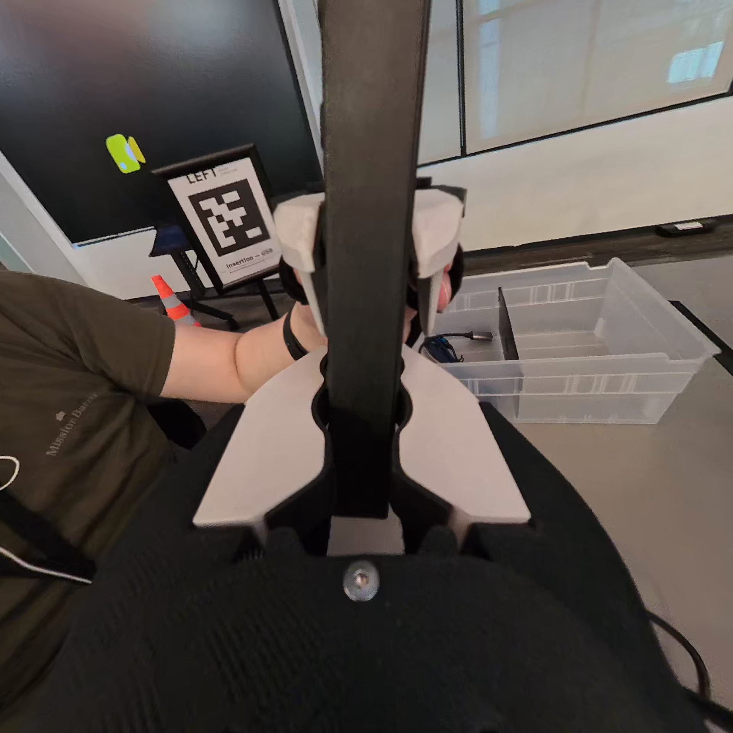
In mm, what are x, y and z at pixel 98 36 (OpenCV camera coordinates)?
(-1009, -1243, 1157)

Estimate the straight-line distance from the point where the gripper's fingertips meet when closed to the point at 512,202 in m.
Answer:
2.824

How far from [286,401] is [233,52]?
1558 mm

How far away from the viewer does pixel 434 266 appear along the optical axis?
0.302 ft

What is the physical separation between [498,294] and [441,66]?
2.544 m

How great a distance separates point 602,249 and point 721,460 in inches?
103.78

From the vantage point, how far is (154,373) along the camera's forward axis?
1.267ft

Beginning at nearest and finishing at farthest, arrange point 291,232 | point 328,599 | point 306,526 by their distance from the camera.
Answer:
point 328,599
point 306,526
point 291,232

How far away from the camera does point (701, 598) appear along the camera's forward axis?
0.213m

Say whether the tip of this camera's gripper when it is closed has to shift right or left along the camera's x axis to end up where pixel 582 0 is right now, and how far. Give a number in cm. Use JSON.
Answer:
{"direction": "right", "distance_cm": 126.1}

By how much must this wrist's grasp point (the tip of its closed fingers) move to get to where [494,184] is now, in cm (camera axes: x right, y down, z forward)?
(98.2, -138.9, 220.9)

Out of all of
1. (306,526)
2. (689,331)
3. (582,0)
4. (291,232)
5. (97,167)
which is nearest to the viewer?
(306,526)

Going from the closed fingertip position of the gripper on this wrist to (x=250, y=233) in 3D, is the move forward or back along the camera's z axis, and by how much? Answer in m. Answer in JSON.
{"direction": "forward", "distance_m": 0.695}

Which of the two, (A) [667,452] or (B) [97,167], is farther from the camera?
(B) [97,167]

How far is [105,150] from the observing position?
1432 millimetres

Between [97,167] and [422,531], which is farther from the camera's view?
[97,167]

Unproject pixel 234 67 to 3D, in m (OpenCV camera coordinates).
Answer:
(-0.478, -1.080, 1.111)

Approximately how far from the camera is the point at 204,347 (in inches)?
16.28

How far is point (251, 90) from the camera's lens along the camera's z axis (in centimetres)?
113.8

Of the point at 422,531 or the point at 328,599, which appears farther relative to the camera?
the point at 422,531

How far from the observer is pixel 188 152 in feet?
4.399

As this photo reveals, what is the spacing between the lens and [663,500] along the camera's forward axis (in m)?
0.264

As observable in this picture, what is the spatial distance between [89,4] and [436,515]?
1.967m

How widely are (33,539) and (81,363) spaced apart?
0.582 feet

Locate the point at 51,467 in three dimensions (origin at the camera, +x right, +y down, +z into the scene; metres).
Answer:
(-0.313, 0.100, 0.306)

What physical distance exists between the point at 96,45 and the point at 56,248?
2.736 m

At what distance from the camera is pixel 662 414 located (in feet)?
1.010
